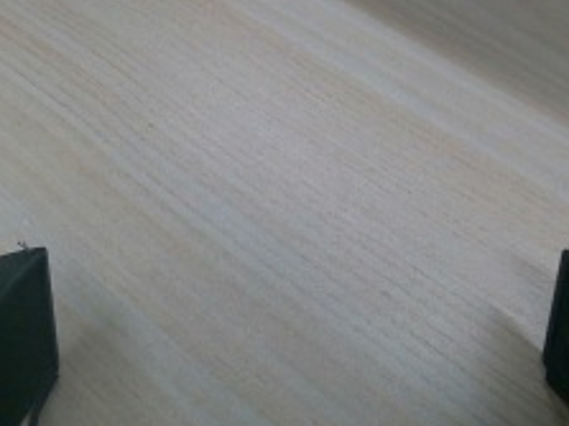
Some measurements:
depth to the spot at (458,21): 14.5 cm
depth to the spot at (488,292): 10.8 cm
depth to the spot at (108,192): 11.4 cm
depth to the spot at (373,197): 11.7 cm
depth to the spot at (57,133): 12.1 cm
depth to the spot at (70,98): 12.7 cm
